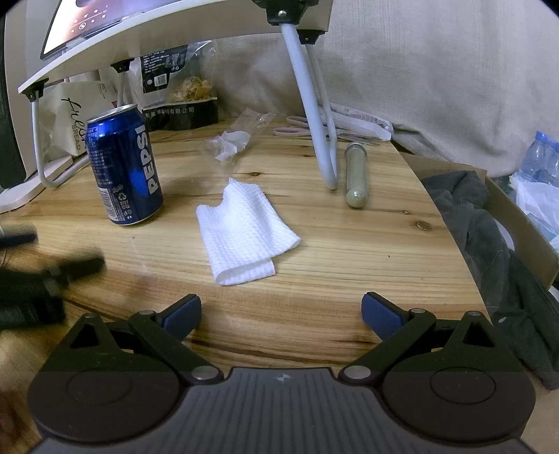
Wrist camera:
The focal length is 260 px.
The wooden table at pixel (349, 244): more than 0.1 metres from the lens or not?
yes

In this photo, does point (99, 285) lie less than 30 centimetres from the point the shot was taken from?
yes

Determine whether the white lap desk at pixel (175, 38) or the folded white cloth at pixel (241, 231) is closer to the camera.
folded white cloth

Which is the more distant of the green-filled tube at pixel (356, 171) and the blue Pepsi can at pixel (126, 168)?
green-filled tube

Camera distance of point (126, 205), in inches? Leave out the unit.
8

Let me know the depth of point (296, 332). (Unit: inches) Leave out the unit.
6

